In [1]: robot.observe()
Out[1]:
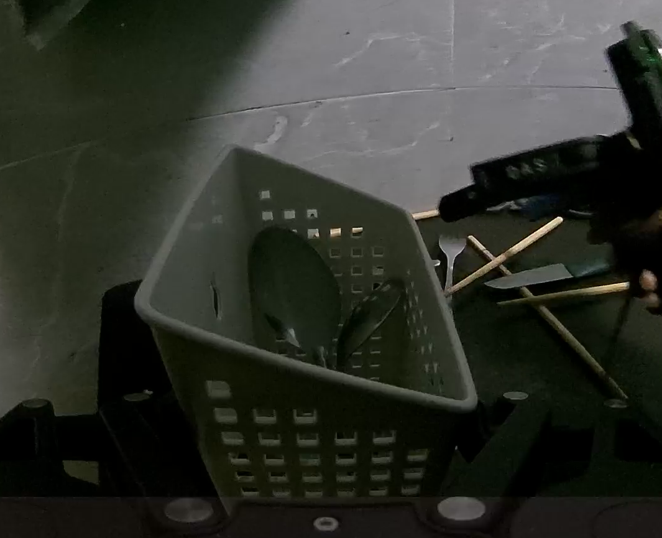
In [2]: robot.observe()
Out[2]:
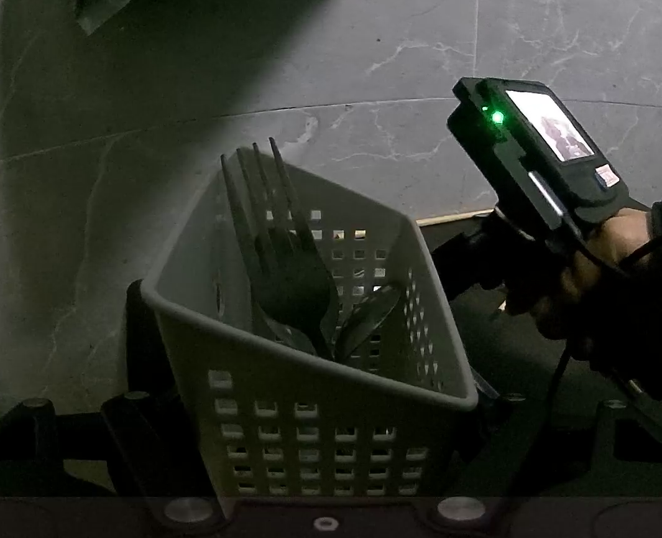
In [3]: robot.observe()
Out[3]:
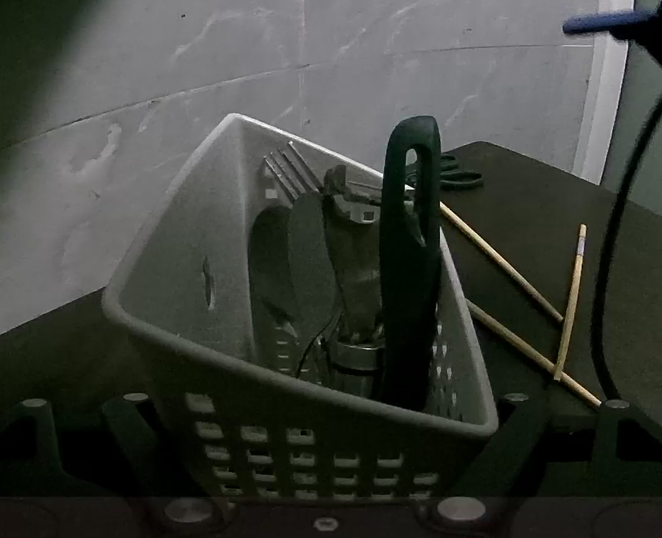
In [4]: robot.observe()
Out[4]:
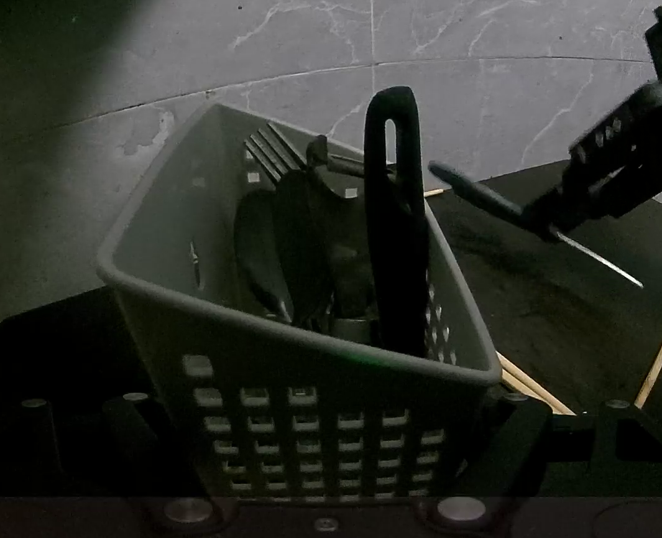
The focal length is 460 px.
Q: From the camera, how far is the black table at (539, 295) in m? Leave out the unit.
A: 0.335
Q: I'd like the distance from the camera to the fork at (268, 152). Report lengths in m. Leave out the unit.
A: 0.178
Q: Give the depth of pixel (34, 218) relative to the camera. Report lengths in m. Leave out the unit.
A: 0.310
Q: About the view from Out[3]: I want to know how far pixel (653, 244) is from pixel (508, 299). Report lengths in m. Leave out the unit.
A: 0.217
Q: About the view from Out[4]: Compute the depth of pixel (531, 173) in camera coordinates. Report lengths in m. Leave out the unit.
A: 0.532
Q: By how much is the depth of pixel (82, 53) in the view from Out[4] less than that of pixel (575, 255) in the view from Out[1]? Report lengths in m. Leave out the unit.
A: 0.162
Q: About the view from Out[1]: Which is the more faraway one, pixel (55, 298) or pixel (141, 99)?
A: pixel (55, 298)
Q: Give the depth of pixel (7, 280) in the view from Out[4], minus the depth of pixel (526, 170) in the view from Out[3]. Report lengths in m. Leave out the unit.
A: -0.238
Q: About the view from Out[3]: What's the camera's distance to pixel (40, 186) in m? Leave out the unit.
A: 0.293
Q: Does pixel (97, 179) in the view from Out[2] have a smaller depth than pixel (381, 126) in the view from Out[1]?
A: yes
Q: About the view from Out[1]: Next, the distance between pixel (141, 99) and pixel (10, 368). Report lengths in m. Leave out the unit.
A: 0.328
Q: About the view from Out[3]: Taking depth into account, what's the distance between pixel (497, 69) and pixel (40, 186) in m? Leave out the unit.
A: 0.600
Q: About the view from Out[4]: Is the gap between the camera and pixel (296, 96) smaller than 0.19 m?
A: no
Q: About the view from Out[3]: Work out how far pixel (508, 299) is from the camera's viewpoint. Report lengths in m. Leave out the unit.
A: 0.346
